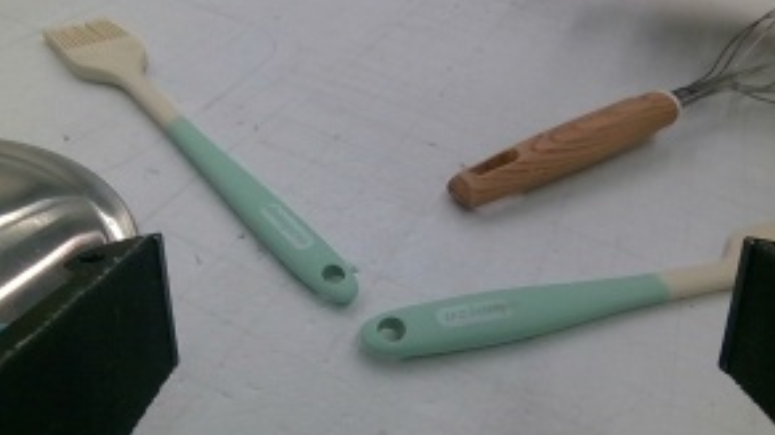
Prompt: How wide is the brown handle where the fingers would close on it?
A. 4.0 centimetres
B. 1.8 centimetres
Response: B

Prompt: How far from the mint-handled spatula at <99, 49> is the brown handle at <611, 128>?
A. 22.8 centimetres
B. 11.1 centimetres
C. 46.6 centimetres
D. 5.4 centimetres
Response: A

